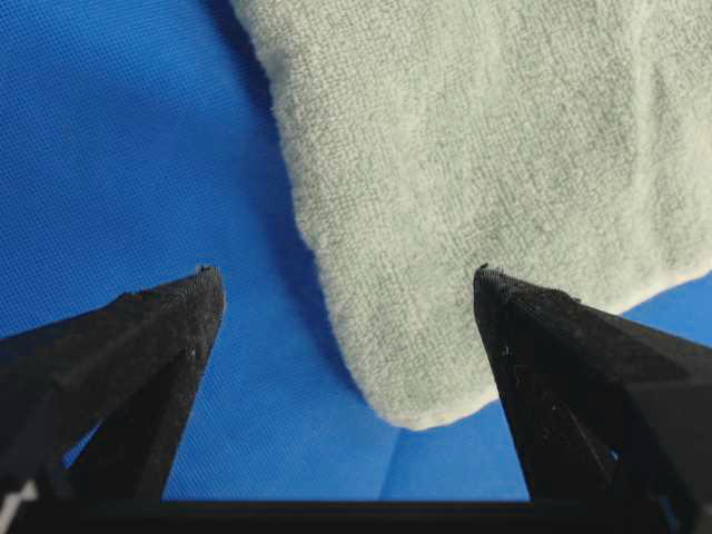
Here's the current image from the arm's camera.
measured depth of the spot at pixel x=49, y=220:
24.5 cm.
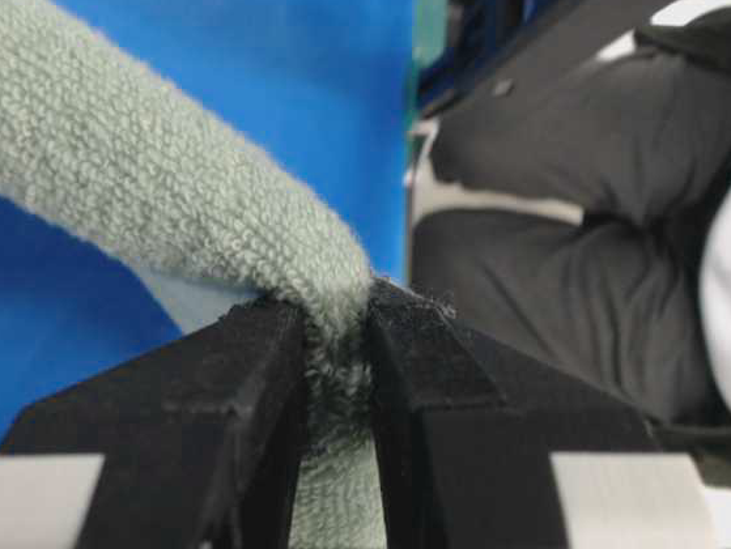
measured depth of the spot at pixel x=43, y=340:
39.6 cm.
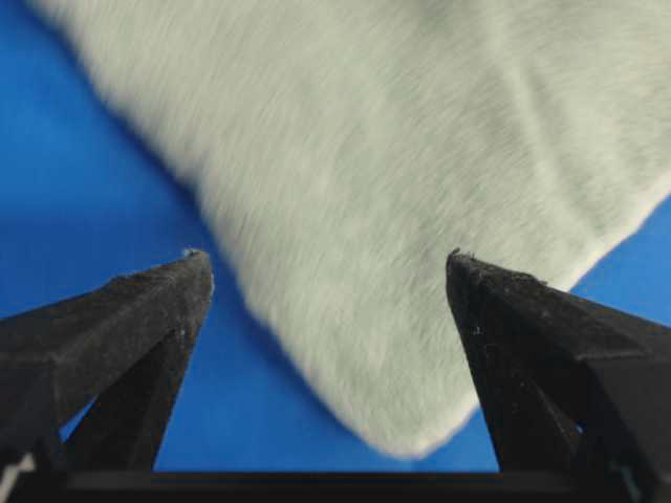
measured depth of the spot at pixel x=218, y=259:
27.7 cm.
